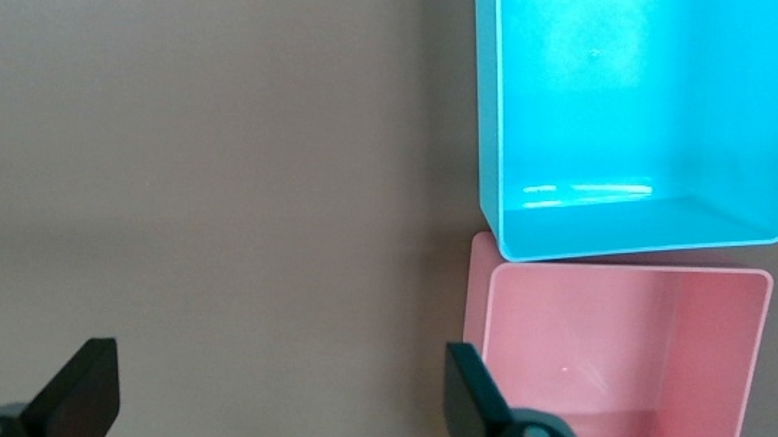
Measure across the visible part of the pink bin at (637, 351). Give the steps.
Physical size ≈ 24.2 cm
Opposite edges: (467, 320), (751, 379)
Size in the image = sqrt((751 - 467)^2 + (379 - 320)^2) = 290 px
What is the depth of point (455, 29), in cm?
47.3
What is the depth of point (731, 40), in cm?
46.2
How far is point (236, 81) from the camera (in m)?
0.478
